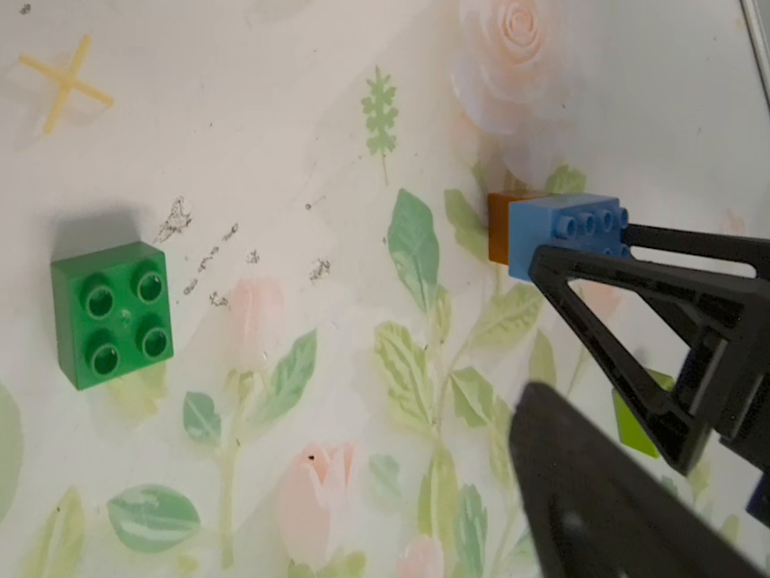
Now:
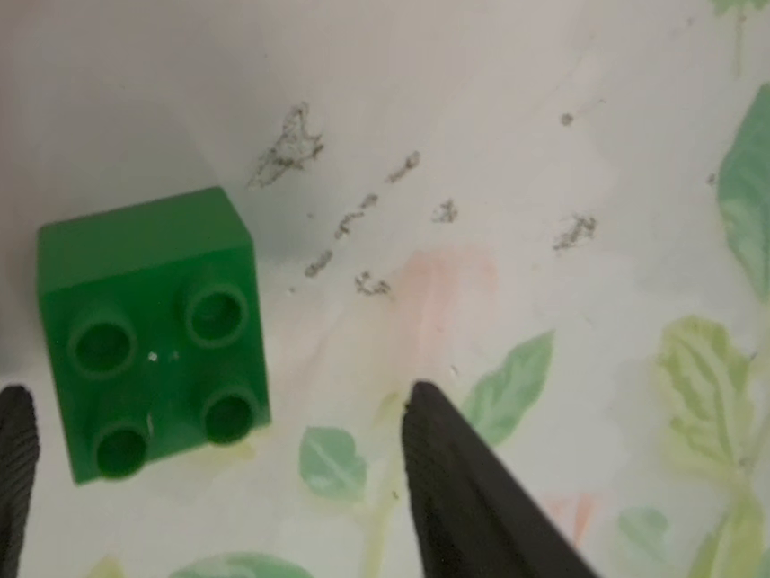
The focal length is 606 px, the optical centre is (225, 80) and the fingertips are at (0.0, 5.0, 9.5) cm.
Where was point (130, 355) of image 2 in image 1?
[112, 307]
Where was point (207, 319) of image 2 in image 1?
[147, 289]
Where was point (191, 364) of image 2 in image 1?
[137, 318]
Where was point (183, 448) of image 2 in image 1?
[133, 367]
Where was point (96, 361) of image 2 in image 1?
[97, 309]
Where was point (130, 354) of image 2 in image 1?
[112, 307]
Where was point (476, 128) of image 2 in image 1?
[265, 210]
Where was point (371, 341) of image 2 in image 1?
[219, 335]
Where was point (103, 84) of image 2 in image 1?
[87, 185]
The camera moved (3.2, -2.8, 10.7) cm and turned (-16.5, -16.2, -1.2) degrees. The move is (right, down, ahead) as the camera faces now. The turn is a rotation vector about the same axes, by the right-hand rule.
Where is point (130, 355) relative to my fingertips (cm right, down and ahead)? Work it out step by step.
Match in image 1: (112, 307)
Lens distortion: small
Corrected for the turn = (112, 307) rotated by (16.5, 16.2, 1.2) degrees = (285, 120)
Parallax in y = 120 - 355 = -235 px
Pixels from centre = 120 - 80 = 40 px
Depth = (focal length × move down - pixels from centre × move ahead) / parallax = (606 × (-2.8) - 40 × 10.7) / (-235) = (-1696.8 - 428) / (-235) = -2124.8 / (-235) = 9.0 cm
Right of the camera ≈ -1.4 cm
Down from the camera ≈ 3.9 cm
From the fingertips = (right, down, depth) - fingertips = (-1.4, 3.9, 9.0) - (0.0, 5.0, 9.5) = (-1.4, -1.1, -0.5) cm
Between the fingers? maybe
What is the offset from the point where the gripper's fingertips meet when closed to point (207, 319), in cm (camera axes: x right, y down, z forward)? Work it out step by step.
Match in image 1: (147, 289)
Lens distortion: small
Corrected for the turn = (147, 289) rotated by (16.5, 16.2, 1.2) degrees = (318, 106)
Parallax in y = 106 - 319 = -213 px
Pixels from centre = 106 - 80 = 26 px
Depth = (focal length × move down - pixels from centre × move ahead) / parallax = (606 × (-2.8) - 26 × 10.7) / (-213) = (-1696.8 - 278.2) / (-213) = -1975 / (-213) = 9.3 cm
Right of the camera ≈ -0.3 cm
Down from the camera ≈ 3.4 cm
From the fingertips = (right, down, depth) - fingertips = (-0.3, 3.4, 9.3) - (0.0, 5.0, 9.5) = (-0.3, -1.6, -0.2) cm
Between the fingers? maybe
